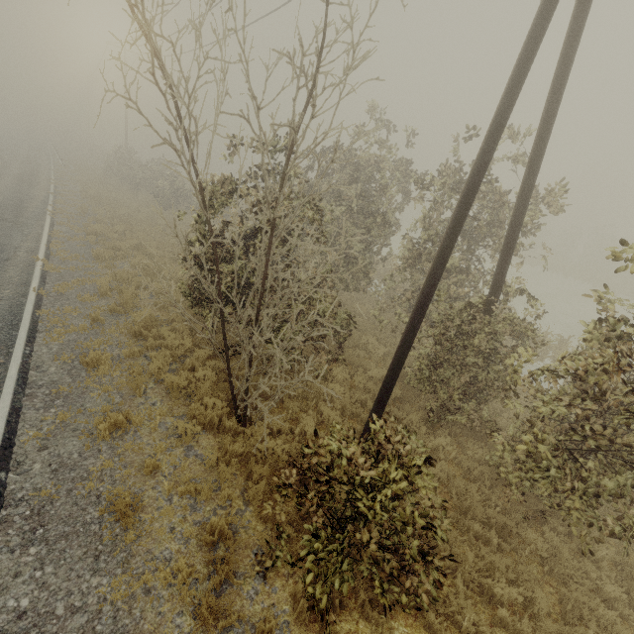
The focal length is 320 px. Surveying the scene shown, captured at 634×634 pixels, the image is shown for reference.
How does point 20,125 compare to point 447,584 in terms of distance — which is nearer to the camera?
point 447,584

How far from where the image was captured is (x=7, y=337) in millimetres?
8148

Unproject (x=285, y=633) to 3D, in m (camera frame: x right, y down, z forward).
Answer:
(-0.42, 4.23, 4.24)

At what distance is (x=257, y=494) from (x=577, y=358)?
546 cm

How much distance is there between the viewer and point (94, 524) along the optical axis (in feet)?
16.2

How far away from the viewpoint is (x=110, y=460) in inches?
233

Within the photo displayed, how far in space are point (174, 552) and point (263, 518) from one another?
1.44 m

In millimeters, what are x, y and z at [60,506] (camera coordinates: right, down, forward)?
(-4096, 3034, 5070)

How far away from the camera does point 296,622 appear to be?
14.5 feet

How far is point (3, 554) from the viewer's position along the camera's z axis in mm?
4375

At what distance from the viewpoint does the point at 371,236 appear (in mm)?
12781

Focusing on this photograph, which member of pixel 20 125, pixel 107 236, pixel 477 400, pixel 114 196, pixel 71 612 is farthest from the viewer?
pixel 20 125

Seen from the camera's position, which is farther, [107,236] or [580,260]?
[580,260]

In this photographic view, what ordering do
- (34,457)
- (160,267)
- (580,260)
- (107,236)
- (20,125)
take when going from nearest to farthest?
(34,457) → (160,267) → (107,236) → (580,260) → (20,125)

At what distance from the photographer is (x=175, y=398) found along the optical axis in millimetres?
7590

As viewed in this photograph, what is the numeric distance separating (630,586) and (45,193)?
107 ft

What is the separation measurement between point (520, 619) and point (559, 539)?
6.40 ft

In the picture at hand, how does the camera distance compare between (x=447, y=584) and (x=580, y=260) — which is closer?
(x=447, y=584)

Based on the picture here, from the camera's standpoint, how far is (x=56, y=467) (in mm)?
5621

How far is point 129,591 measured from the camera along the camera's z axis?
4.31 m

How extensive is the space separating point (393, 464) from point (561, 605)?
4442mm
